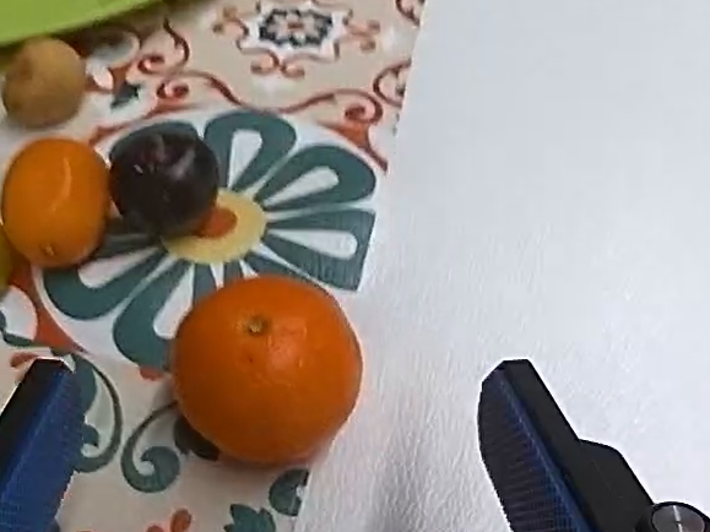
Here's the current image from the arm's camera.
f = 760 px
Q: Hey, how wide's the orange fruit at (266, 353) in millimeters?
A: 38 mm, roughly.
